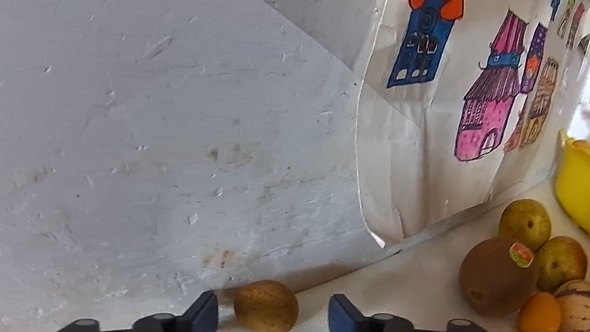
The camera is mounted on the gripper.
<question>What's the actual width across the small brown fruit at [265, 307]?
Options: 30 mm | 6 mm | 14 mm | 66 mm</question>
<answer>30 mm</answer>
